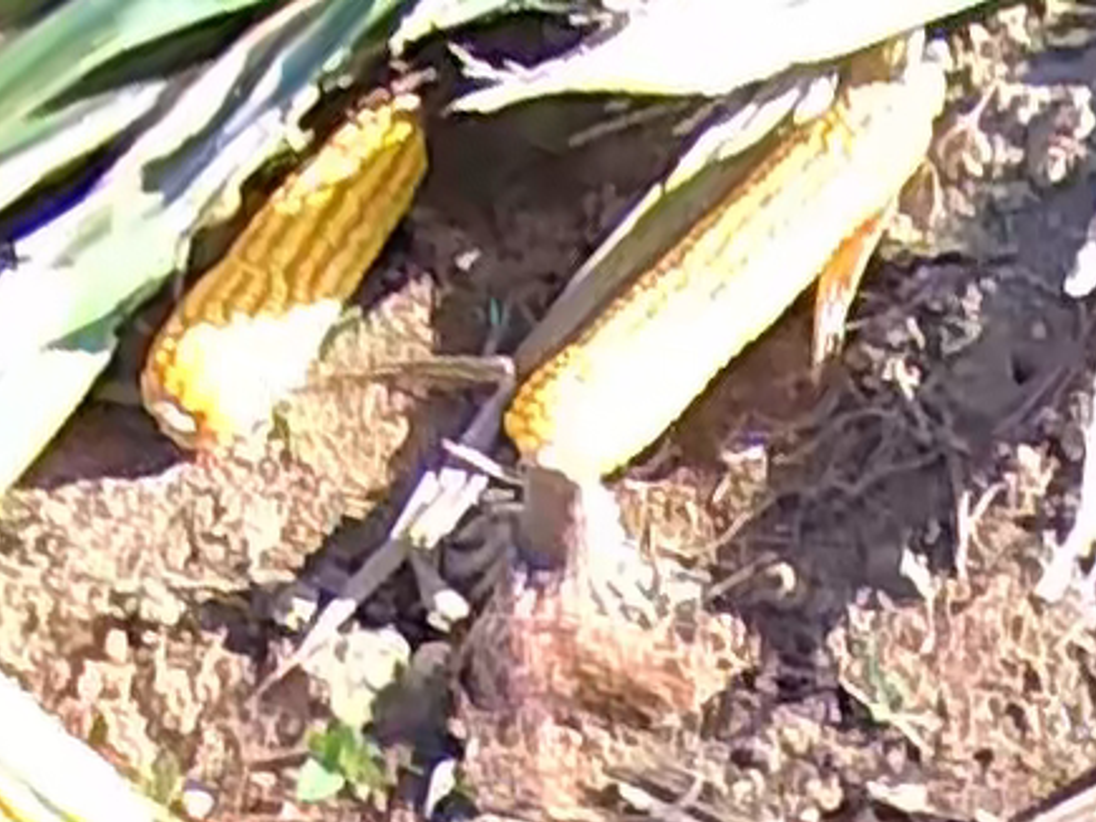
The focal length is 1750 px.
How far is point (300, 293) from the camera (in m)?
0.728
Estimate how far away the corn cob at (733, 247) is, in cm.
73.0
